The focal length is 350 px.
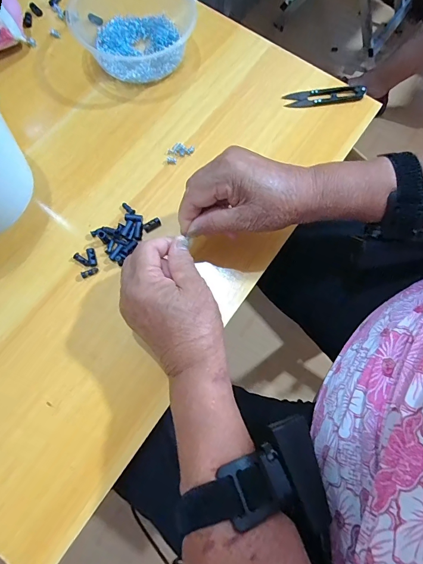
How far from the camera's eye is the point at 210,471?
0.232 metres

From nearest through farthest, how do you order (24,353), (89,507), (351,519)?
(351,519)
(89,507)
(24,353)

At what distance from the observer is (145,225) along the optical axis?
368mm

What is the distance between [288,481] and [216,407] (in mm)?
72

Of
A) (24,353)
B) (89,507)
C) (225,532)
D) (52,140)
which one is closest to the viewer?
(225,532)

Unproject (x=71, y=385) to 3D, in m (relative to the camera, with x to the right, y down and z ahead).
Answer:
(-0.129, 0.095, 0.334)

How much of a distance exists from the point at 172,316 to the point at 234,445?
101 mm

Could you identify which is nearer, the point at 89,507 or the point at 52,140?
the point at 89,507

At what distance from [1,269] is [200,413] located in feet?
0.854

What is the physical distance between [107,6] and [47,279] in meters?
0.367

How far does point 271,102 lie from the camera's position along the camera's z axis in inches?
16.31

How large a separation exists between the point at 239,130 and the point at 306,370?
60.5cm

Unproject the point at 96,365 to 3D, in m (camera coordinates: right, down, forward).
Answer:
(-0.108, 0.078, 0.340)

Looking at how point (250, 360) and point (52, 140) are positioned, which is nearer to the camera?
point (52, 140)

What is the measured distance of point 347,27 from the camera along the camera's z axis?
1060mm

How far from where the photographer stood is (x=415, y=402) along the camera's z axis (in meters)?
0.207

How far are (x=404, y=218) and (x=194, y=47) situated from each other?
0.332 metres

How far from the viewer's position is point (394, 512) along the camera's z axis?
0.587 feet

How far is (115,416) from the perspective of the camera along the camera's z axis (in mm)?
329

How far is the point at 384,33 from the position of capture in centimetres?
104.9

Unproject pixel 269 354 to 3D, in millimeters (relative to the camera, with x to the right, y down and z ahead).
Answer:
(139, 170, 827)

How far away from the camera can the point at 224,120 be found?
0.399 meters
